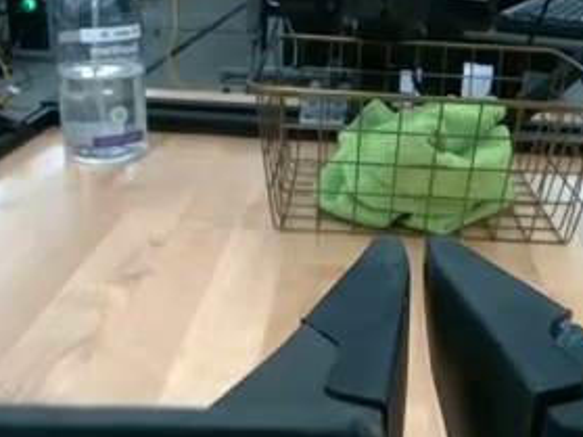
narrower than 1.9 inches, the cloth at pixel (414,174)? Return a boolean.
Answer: false
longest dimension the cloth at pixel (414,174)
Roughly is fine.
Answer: The physical length of the cloth at pixel (414,174) comes to roughly 6 inches.
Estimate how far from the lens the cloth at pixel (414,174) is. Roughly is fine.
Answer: The depth at the cloth at pixel (414,174) is 21 inches.
